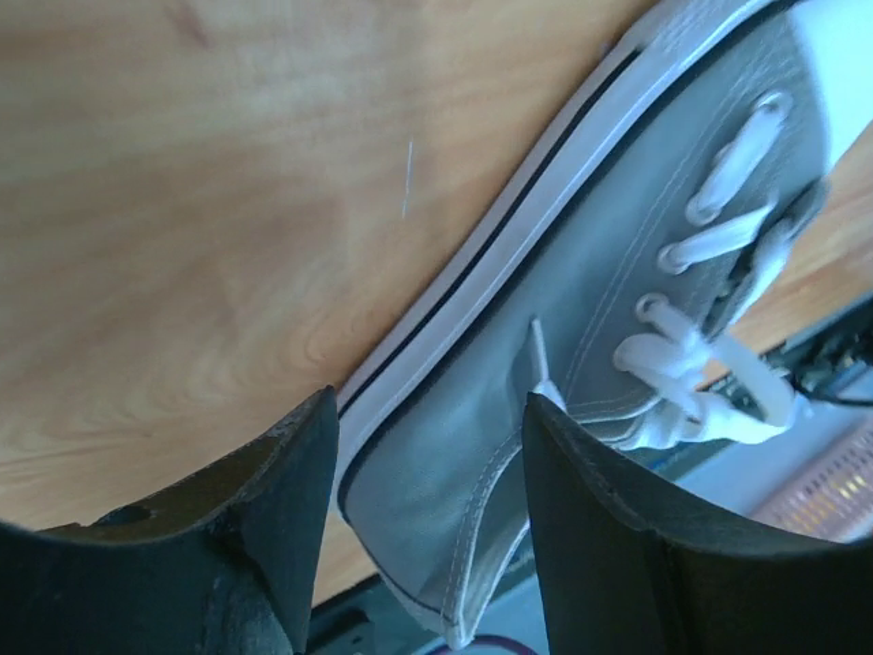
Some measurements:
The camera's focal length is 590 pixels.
Prompt: Looking at this frame, how far are the fingertips from the shoe at pixel x=622, y=253?
A) 3 inches
B) 2 inches
Response: A

